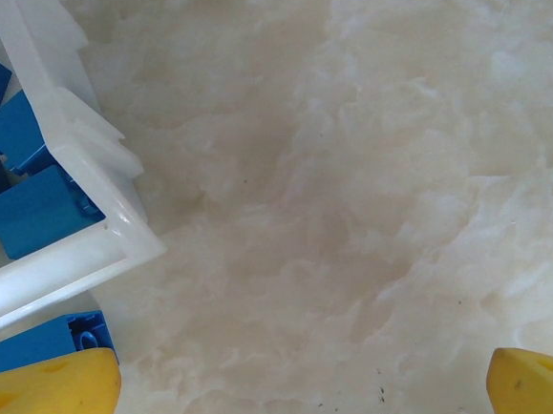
Toward the containers at [92, 183], the loose blue brick at [53, 337] must move in the image in this vertical direction: up.
In the image, the sideways direction away from the containers at [92, 183] for the gripper is right.
For the loose blue brick at [53, 337] to line up with the gripper, a person would need to move it in this view to the right.
